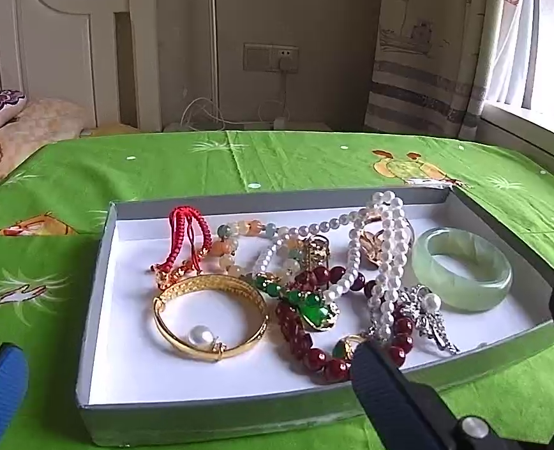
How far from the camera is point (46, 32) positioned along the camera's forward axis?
93.9 cm

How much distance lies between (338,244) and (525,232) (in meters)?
0.218

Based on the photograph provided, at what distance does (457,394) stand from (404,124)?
886 millimetres

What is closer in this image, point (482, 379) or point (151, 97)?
point (482, 379)

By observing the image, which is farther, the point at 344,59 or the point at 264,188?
the point at 344,59

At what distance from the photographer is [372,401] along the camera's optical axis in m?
0.100

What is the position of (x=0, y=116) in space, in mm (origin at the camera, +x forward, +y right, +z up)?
(785, -679, 287)

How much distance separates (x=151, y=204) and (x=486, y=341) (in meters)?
0.241

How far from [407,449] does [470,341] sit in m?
0.156

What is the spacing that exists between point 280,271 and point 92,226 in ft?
0.510

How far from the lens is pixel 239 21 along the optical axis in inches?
42.74

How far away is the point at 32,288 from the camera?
0.216m

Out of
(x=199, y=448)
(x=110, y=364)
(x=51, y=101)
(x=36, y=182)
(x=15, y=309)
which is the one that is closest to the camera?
(x=199, y=448)

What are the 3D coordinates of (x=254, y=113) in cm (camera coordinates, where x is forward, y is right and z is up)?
(122.1, -6.4, 35.2)

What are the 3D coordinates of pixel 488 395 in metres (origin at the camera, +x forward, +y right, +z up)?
(0.176, 0.119, -0.087)

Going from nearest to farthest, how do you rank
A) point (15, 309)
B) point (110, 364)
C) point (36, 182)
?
point (110, 364) → point (15, 309) → point (36, 182)

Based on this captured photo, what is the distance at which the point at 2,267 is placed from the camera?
0.230m

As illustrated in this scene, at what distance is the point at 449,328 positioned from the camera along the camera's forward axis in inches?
8.59

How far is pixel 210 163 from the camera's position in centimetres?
43.2

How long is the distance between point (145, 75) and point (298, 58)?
0.478 metres

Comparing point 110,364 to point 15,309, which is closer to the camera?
point 110,364

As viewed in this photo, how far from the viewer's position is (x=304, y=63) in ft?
3.879

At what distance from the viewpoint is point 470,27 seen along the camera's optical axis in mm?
675
